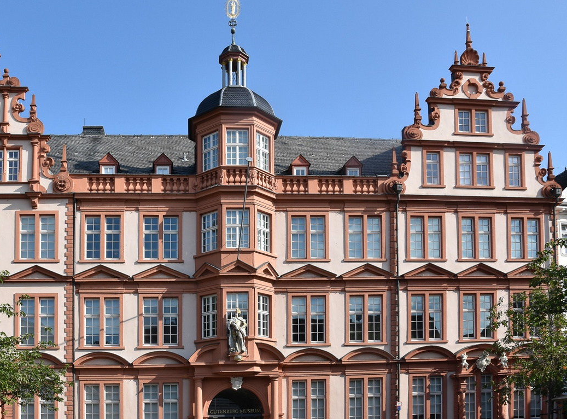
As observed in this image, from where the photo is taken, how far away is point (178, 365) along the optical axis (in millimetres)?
39924

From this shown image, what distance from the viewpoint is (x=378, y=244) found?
42653 millimetres

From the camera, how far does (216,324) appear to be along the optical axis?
39.6 metres

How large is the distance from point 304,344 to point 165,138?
42.6 feet

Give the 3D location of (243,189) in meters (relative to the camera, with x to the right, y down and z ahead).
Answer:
(-1.75, -0.87, 40.32)

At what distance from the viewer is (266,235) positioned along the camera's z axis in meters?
41.3

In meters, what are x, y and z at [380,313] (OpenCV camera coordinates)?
(4.43, 4.75, 42.19)

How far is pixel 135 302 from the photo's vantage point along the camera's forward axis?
1589 inches

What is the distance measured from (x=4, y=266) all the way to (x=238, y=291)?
10.4 meters

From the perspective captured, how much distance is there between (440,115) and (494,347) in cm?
1183

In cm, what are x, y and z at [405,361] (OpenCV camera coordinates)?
(550, 685, 4180)

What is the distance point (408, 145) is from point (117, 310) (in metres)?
15.5

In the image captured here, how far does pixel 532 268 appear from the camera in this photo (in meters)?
32.5

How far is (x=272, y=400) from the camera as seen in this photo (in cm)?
3974

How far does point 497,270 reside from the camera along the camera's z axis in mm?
43353

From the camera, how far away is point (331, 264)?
42.0 meters

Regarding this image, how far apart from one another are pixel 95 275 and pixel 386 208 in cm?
1365

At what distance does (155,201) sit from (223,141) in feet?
13.3
